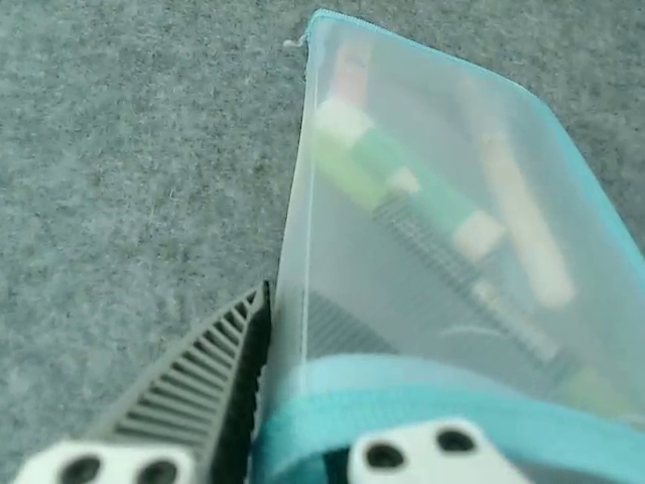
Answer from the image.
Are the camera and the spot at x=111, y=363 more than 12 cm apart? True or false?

True.

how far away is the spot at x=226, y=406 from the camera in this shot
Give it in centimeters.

I'd say 8.6 cm.

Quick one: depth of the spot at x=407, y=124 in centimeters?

20.7 cm.

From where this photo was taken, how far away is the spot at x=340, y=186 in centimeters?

18.5 cm or so.

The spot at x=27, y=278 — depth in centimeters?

16.3 cm, roughly.

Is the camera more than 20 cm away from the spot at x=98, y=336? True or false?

False.

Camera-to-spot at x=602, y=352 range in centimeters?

I'd estimate 18.2 cm.

